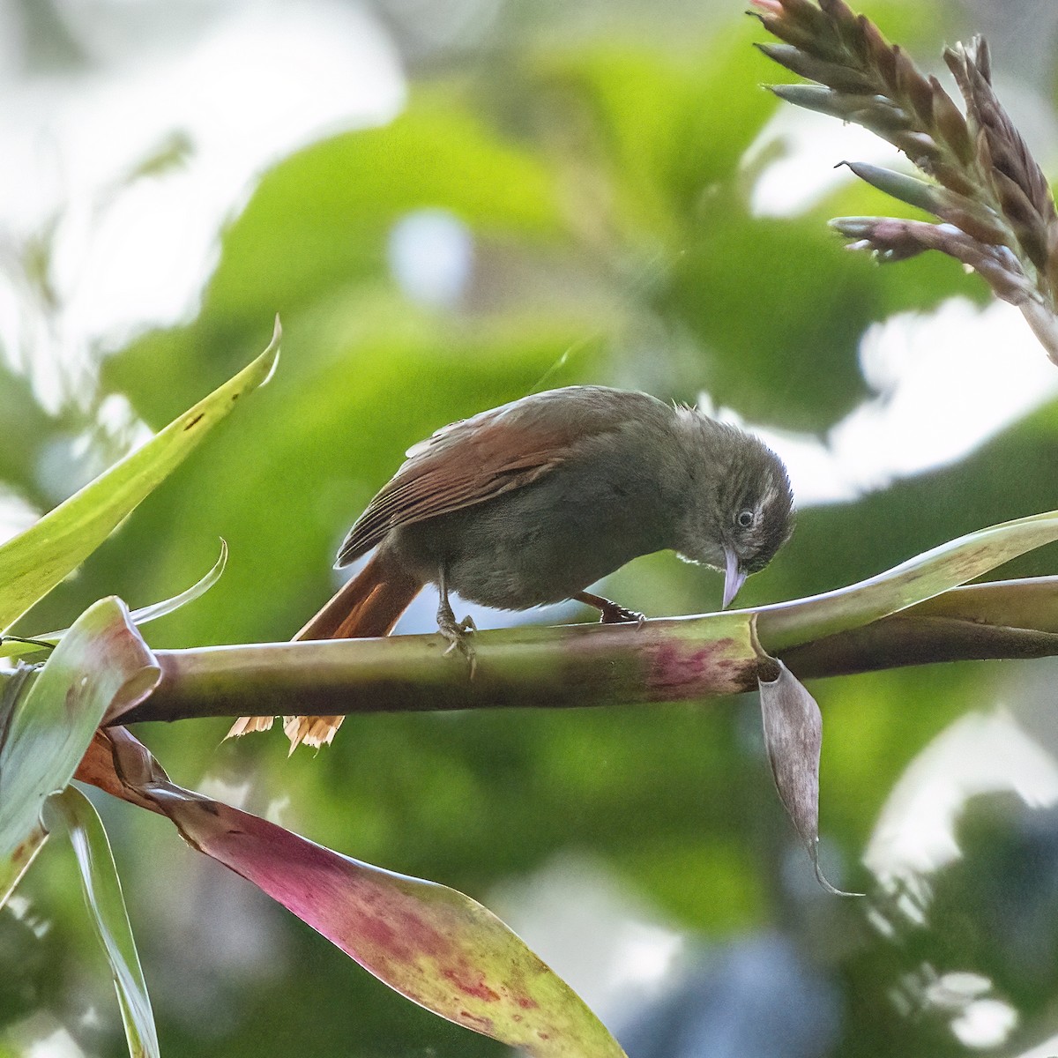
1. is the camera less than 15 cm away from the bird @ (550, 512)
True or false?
False
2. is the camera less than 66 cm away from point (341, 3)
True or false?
True
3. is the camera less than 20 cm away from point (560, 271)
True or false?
False
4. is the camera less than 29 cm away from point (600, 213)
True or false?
False
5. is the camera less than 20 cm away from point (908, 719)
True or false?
False
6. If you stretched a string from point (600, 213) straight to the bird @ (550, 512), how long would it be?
Looks like 8.6 cm.
